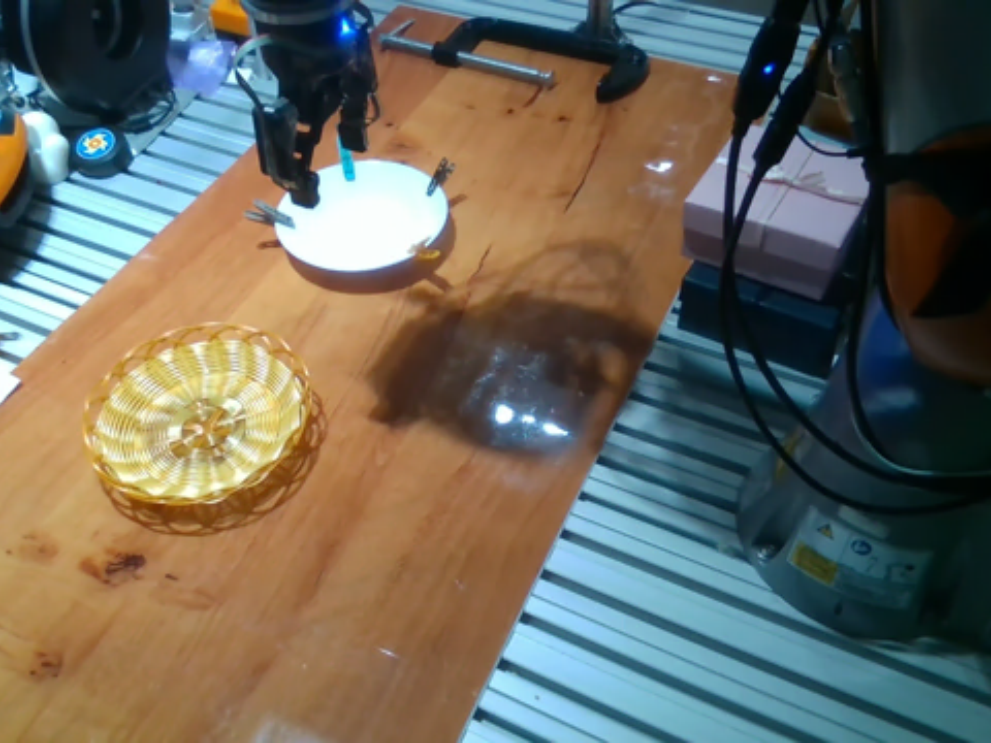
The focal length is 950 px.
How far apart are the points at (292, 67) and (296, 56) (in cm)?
1.0
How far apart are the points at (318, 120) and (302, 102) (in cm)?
2.3
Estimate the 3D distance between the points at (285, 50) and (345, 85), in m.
0.075
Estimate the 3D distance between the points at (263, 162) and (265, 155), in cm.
0.6
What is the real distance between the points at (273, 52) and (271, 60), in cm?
0.9
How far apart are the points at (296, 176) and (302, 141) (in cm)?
2.9
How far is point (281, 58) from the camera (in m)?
0.711
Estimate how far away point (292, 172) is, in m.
0.749
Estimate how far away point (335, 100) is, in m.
0.777
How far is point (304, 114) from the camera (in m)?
0.745
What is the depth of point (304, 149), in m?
0.757
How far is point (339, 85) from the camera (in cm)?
76.4
